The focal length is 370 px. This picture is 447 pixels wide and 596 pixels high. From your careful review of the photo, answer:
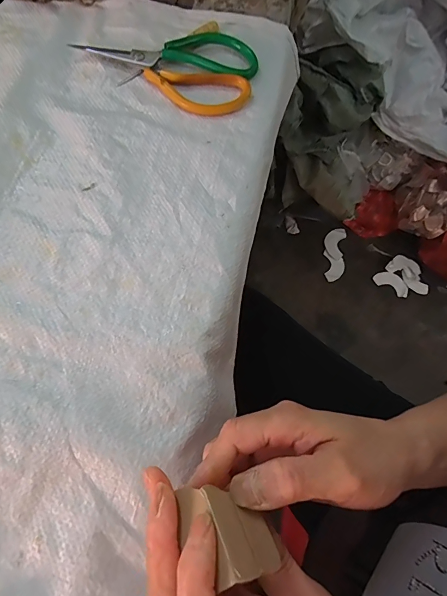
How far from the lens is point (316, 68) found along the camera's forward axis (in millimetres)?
770

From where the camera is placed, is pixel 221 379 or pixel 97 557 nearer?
pixel 97 557

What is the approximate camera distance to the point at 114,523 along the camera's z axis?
0.781 feet

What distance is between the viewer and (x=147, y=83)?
38.5 centimetres

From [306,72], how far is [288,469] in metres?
0.82

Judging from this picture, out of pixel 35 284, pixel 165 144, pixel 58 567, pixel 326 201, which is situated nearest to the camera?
pixel 58 567

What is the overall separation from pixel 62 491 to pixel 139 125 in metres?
0.32

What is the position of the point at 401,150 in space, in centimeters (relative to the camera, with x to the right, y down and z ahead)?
(47.3, -39.2, 98.0)

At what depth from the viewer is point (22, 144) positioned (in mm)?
348

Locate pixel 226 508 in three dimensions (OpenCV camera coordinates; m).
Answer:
(0.001, 0.098, 0.172)

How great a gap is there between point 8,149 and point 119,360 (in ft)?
0.76

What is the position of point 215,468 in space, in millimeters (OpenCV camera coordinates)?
(-4, 87, 188)

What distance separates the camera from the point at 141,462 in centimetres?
24.9

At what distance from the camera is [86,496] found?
0.24 meters

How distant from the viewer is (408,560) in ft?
0.79

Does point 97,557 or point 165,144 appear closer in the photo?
point 97,557

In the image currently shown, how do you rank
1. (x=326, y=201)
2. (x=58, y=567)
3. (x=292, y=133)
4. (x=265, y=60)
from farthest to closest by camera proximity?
(x=326, y=201) > (x=292, y=133) > (x=265, y=60) > (x=58, y=567)

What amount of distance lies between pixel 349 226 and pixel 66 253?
1.03m

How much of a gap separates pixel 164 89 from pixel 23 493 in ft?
1.23

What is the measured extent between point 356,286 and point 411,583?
935 mm

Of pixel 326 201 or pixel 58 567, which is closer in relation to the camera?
pixel 58 567

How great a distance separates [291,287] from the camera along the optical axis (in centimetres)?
108.5

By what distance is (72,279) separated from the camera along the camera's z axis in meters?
0.30
